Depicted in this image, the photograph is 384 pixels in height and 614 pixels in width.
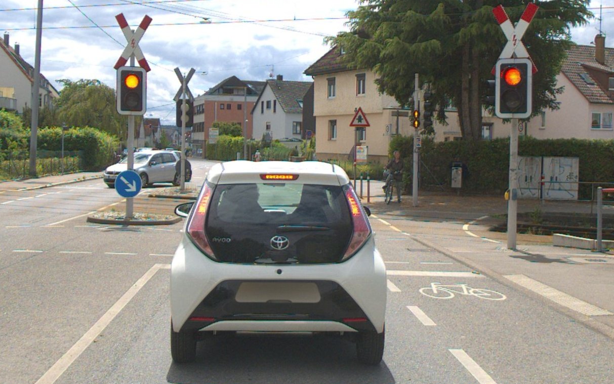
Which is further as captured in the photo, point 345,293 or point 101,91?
point 101,91

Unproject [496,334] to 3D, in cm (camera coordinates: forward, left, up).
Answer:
(738, -168, -121)

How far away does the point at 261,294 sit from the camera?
19.4ft

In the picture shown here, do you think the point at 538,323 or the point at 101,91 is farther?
the point at 101,91

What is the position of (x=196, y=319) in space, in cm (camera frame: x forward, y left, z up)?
(565, 76, -84)

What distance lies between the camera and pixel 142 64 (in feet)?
58.8

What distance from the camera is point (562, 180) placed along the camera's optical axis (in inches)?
1080

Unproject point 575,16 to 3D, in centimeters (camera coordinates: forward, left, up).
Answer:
(2661, -872, 543)

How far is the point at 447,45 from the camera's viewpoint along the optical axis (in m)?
26.9

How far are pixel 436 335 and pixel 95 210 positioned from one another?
1651cm

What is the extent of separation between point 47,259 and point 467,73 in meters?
20.1

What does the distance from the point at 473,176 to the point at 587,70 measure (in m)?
37.4

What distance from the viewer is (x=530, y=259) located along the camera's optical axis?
13.0 meters

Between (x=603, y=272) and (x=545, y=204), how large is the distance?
15012 millimetres

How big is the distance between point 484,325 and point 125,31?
12.4 metres

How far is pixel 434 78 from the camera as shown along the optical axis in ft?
88.8

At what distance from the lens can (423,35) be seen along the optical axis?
27.3 meters

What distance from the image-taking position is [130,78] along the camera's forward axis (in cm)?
1764

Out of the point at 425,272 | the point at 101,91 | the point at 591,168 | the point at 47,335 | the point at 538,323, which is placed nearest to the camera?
the point at 47,335

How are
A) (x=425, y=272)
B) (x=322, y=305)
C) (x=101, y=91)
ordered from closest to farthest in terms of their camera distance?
(x=322, y=305), (x=425, y=272), (x=101, y=91)

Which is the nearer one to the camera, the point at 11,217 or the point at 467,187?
the point at 11,217

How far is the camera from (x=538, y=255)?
1374 cm

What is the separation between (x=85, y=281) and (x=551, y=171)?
20835 mm
